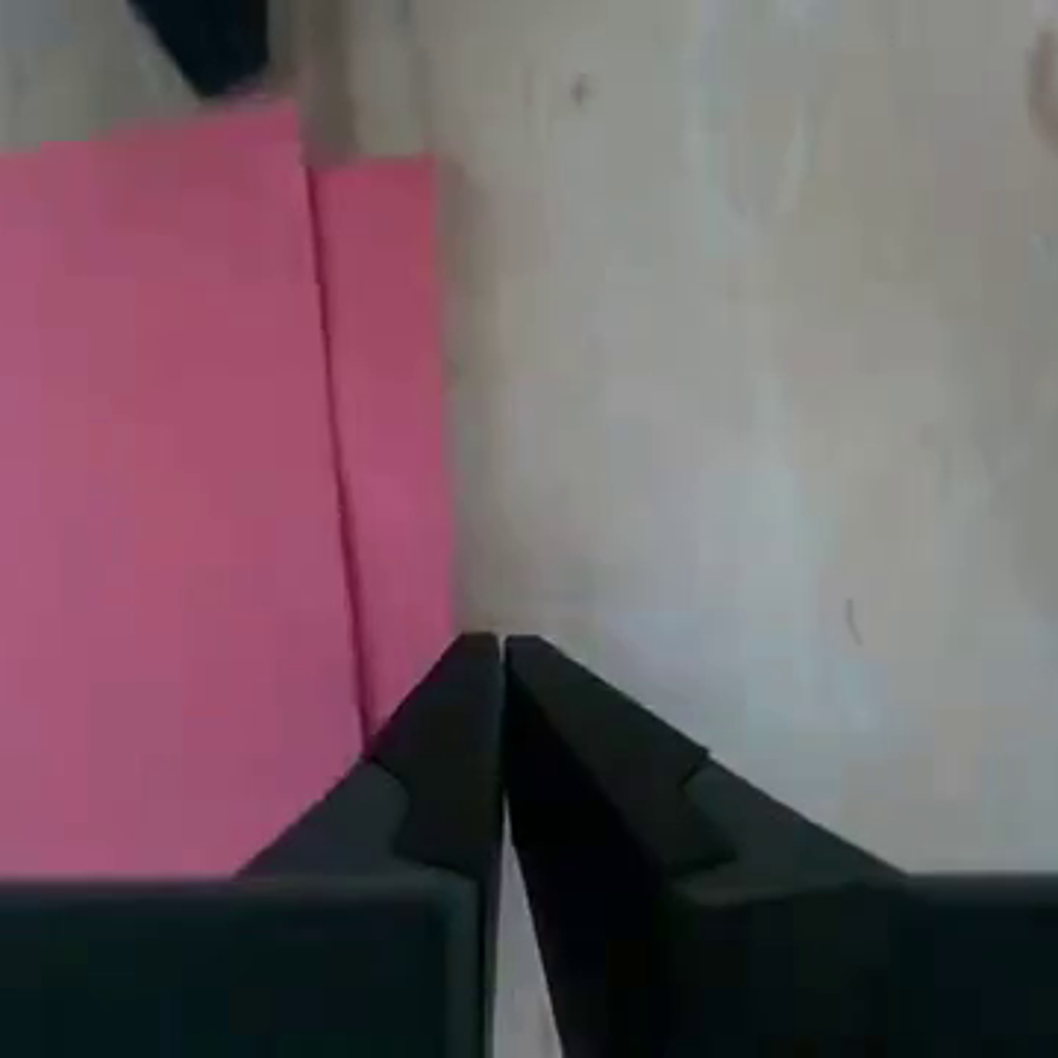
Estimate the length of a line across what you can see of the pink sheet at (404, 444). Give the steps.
Real size ≈ 1.3 cm
Edges: (339, 448), (445, 442)
Size in pixels = √((445 - 339)² + (448 - 442)²) = 106 px
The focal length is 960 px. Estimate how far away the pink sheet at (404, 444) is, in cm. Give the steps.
Distance from the camera = focal length × real size / size in pixels = 960 × 1.3 / 106 = 11.8 cm
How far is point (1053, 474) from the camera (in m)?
0.115
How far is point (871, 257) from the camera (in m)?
0.119
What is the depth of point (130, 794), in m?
0.115
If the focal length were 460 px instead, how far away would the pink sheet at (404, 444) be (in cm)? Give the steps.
Distance from the camera = focal length × real size / size in pixels = 460 × 1.3 / 106 = 5.6 cm
